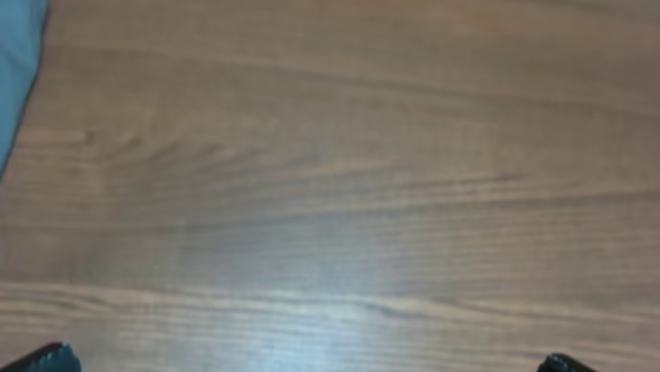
[request] Find the depth of point (541, 185). Report lengths in inches. Format: JSON
[reply] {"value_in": 18}
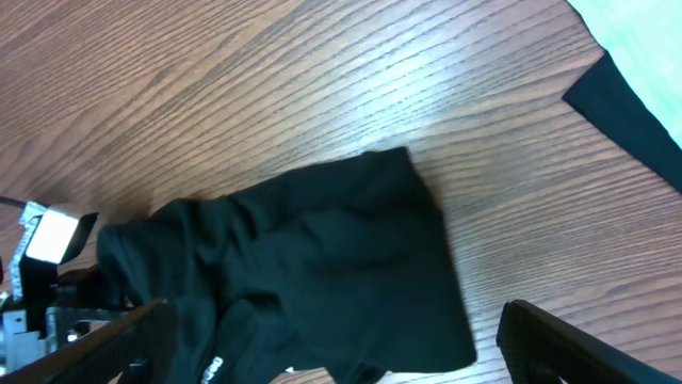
[request] Find the depth of point (503, 169). Report lengths in inches. Format: JSON
[reply] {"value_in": 10}
